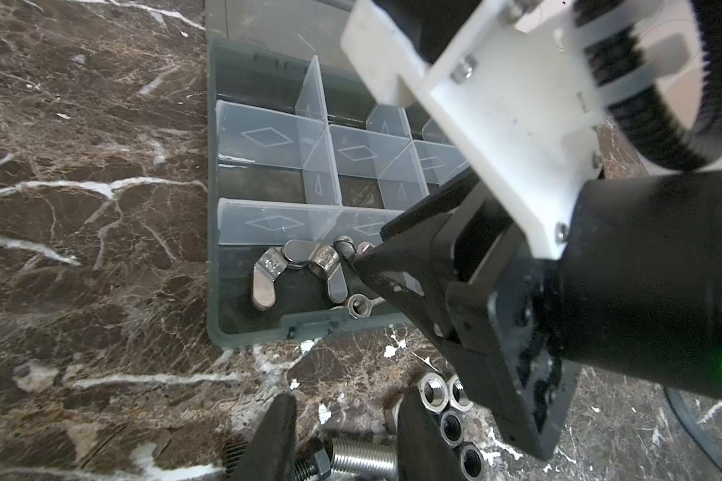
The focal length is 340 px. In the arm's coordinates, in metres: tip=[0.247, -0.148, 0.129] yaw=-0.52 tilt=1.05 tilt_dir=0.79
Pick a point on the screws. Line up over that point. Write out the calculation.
Screws: pixel (360, 458)
Going straight down, the gripper lands at: (253, 426)
Error right in the picture ≈ 0.060 m
Error up in the picture ≈ -0.016 m
Picture right, in the arm's axes = (cos(yaw), sin(yaw)) = (cos(-0.52), sin(-0.52)) = (0.868, -0.497)
Picture up, in the arm's axes = (-sin(yaw), cos(yaw)) = (0.497, 0.868)
Move = error right × picture right + error up × picture up = 0.060 × (0.868, -0.497) + (-0.016) × (0.497, 0.868) = (0.044, -0.044) m
Target = tip + move = (0.247, -0.148) + (0.044, -0.044) = (0.291, -0.192) m
Length of the move = √(0.044² + (-0.044)²) = 0.062 m
Already lined up (within 0.02 m)? 0.062 ≥ 0.02, so no
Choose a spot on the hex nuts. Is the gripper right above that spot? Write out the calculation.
Hex nuts: pixel (433, 391)
Going straight down, the gripper lands at: (253, 426)
Error right in the picture ≈ 0.126 m
Error up in the picture ≈ 0.020 m
Picture right, in the arm's axes = (cos(yaw), sin(yaw)) = (cos(-0.52), sin(-0.52)) = (0.868, -0.497)
Picture up, in the arm's axes = (-sin(yaw), cos(yaw)) = (0.497, 0.868)
Move = error right × picture right + error up × picture up = 0.126 × (0.868, -0.497) + 0.020 × (0.497, 0.868) = (0.119, -0.045) m
Target = tip + move = (0.247, -0.148) + (0.119, -0.045) = (0.366, -0.193) m
Length of the move = √(0.119² + (-0.045)²) = 0.127 m
Lined up (within 0.02 m)? 0.127 ≥ 0.02, so no
